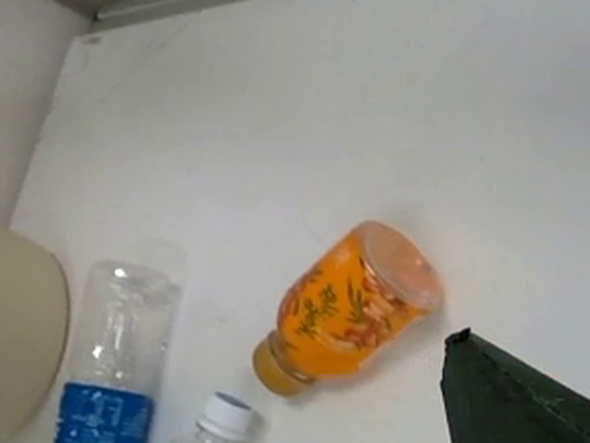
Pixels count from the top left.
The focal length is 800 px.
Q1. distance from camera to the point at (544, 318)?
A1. Its depth is about 16.4 inches.

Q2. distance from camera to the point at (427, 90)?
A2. Its depth is about 20.5 inches.

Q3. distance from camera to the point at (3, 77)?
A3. Its depth is about 34.9 inches.

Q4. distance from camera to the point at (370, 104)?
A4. Its depth is about 21.7 inches.

